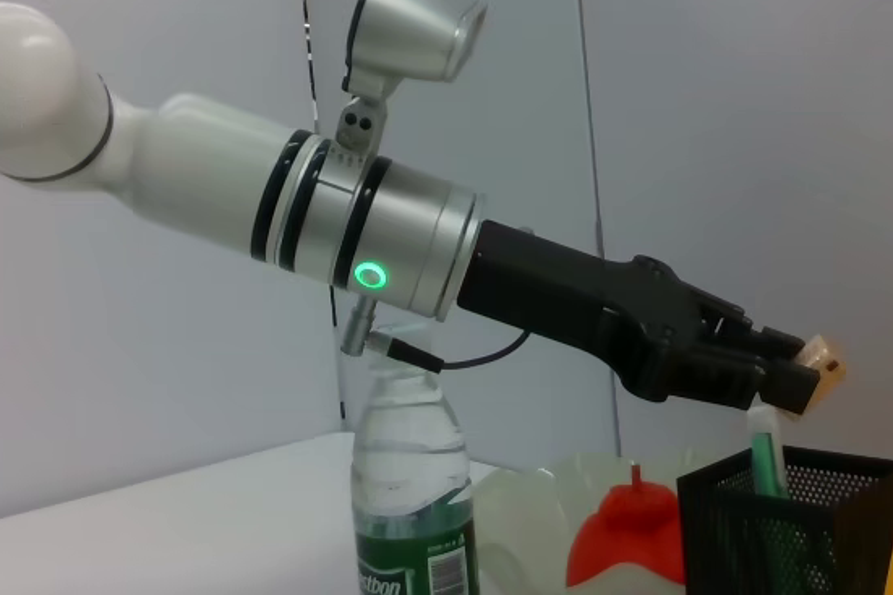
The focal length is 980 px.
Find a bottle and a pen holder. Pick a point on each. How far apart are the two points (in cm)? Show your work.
Bottle: pixel (410, 466), depth ≈ 48.1 cm
Pen holder: pixel (820, 542), depth ≈ 38.6 cm
Gap across the image ≈ 16.7 cm
Depth gap = 48.1 - 38.6 = 9.5 cm
Distance = √(gap across the image² + depth gap²) = √(16.7² + 9.5²) = 19.2 cm
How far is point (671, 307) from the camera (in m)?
0.430
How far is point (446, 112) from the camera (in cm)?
89.3
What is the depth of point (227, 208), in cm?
40.3
